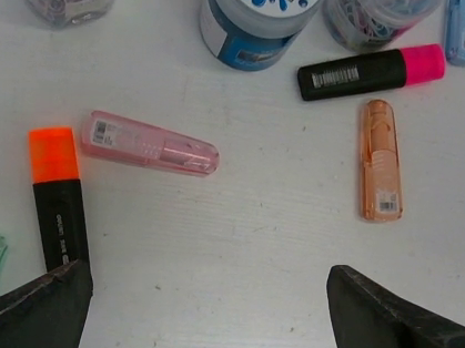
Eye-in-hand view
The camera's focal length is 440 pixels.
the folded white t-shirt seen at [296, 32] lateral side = No folded white t-shirt in view
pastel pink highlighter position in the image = [149, 143]
